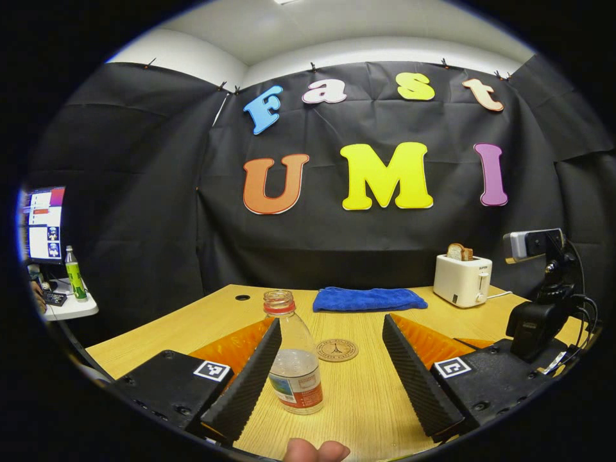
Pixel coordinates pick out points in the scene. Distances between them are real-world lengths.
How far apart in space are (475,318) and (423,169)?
560 millimetres

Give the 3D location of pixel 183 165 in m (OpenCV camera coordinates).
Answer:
(-0.580, -0.335, 0.775)

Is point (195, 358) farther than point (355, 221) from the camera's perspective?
No

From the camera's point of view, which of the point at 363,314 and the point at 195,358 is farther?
the point at 363,314

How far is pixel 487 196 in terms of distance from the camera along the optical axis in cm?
51.7

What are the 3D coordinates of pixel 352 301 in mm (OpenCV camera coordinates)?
(118, 221, 520)

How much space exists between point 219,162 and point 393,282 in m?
0.945

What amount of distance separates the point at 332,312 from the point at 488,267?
444mm

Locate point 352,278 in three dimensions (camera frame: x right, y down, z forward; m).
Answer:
(0.151, 0.184, 0.673)

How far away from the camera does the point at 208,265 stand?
84.5 cm

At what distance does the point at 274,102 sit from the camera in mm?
852

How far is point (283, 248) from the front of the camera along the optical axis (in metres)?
0.743

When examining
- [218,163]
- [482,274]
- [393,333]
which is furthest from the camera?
[218,163]

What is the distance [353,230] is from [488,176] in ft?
1.909

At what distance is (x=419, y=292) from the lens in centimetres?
56.2

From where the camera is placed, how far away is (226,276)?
838 millimetres

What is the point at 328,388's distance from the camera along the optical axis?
0.711ft

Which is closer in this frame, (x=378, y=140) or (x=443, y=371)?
(x=443, y=371)

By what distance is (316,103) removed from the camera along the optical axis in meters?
0.773

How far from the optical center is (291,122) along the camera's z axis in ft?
2.663

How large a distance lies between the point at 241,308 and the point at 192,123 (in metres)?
0.986

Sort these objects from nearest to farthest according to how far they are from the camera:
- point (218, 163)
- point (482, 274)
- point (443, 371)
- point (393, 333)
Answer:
point (443, 371)
point (393, 333)
point (482, 274)
point (218, 163)

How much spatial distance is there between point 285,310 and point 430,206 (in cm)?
62.7
